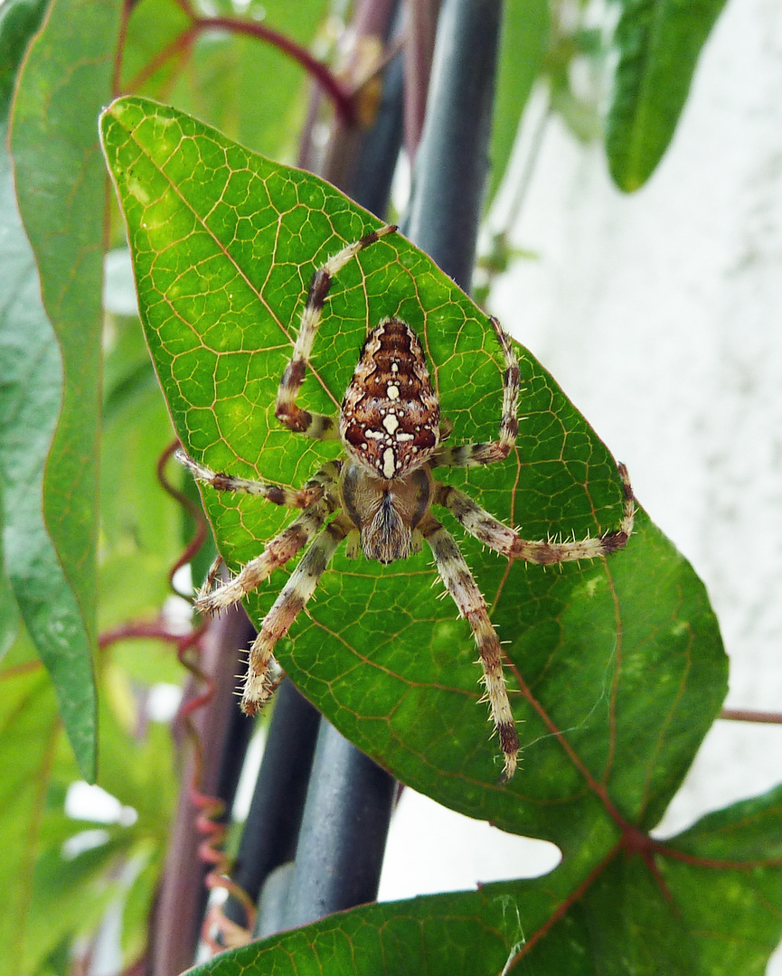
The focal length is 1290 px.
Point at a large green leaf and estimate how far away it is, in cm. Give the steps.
Pixel: (377, 620)
Endpoints: (125, 98), (652, 924)
Size in pixels = √((652 − 125)² + (924 − 98)²) = 980 px
Real size ≈ 5.2 cm
Distance from the camera = focal length × real size / size in pixels = 1290 × 5.2 / 980 = 6.8 cm
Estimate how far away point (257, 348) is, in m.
0.065
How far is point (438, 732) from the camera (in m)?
0.070
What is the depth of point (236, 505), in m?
0.068
